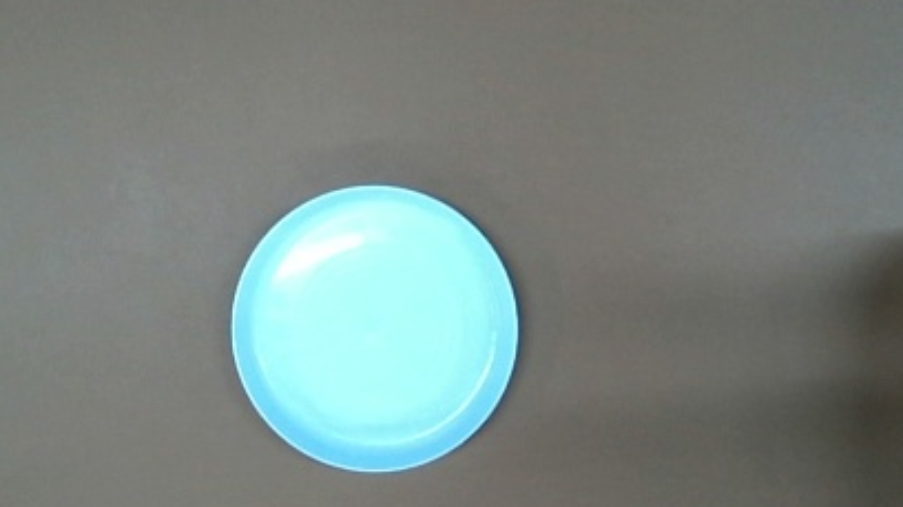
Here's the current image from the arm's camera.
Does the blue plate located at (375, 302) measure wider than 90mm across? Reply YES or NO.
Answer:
YES
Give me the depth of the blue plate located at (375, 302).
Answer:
0.564m
